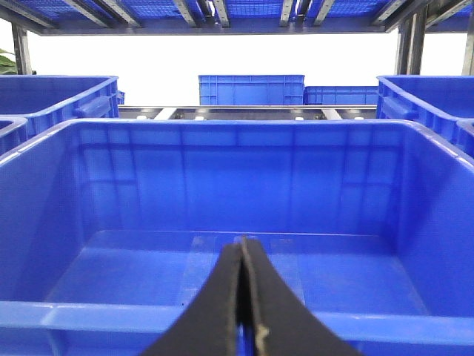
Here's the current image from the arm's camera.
Question: Of the two upright gridlines in a rule-of-thirds overlay, which one, left or right, is closer to the blue box at (12, 127)?
a) right
b) left
Answer: b) left

Question: After a pan to centre the deep blue crate at (122, 209) that goes twice as far as needed, on which side of centre does the deep blue crate at (122, 209) end up, left or right?
a) right
b) left
Answer: a) right

